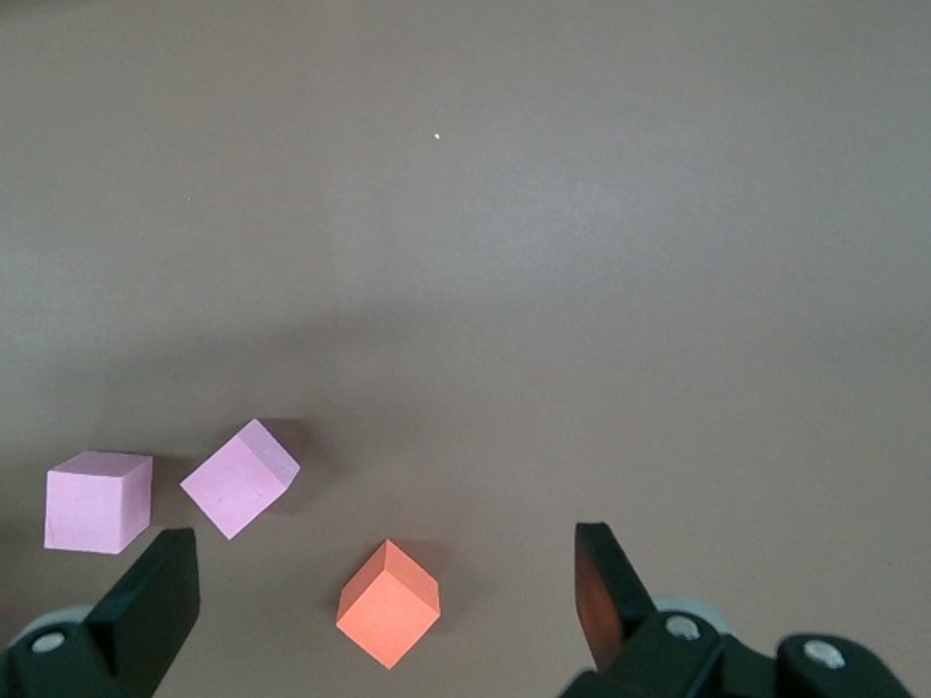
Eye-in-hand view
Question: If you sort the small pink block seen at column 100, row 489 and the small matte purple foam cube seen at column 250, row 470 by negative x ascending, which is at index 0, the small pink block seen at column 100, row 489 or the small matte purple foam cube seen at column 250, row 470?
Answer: the small matte purple foam cube

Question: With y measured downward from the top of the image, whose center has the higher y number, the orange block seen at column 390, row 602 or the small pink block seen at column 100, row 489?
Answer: the orange block

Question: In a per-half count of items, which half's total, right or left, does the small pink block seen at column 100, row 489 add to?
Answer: left

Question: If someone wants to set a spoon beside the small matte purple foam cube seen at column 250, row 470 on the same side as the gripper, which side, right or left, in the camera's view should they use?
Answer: right

